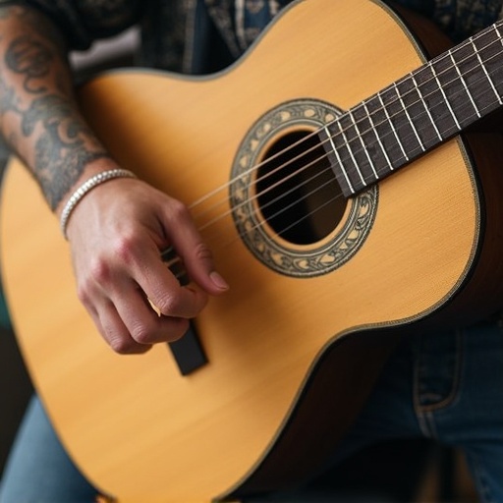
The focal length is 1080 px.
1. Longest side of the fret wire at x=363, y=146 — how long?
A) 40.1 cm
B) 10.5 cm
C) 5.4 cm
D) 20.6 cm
C
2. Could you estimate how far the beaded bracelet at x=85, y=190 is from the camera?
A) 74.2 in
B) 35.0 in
B
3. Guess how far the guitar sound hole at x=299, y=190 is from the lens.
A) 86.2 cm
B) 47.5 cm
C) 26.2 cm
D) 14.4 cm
A
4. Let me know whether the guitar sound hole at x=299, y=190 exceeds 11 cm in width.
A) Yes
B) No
B
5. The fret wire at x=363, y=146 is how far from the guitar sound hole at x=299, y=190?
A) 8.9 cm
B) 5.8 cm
A
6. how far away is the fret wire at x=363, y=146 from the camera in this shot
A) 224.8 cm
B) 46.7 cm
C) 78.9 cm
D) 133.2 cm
C
